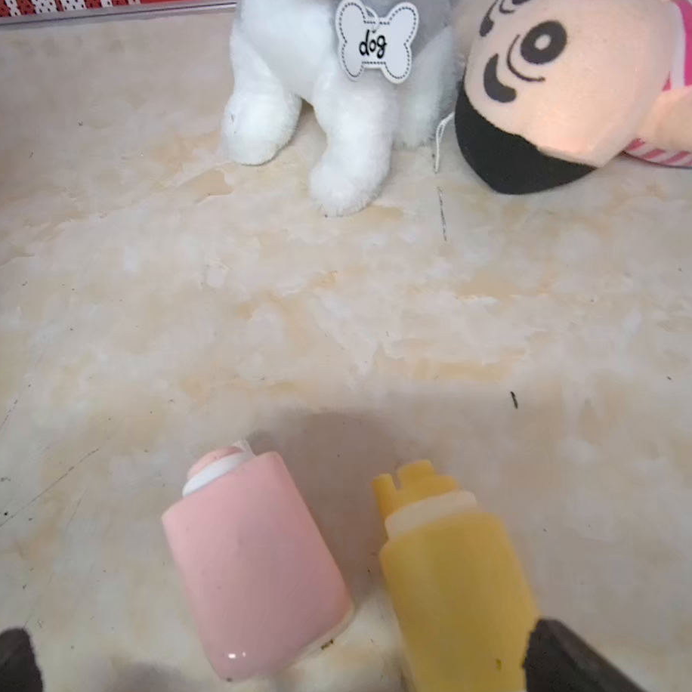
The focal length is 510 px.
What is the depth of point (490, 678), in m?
0.152
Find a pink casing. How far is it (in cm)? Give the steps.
Position in the image: (267, 594)
Endpoints: (190, 602), (321, 536)
Size in the image = sqrt((321 - 190)**2 + (602 - 536)**2) = 147 px
Actual size ~ 5.3 cm
Distance = focal length * actual size / size in the image = 510 * 5.3 / 147 = 18.4 cm
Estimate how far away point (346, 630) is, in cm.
24.1
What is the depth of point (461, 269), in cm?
31.5
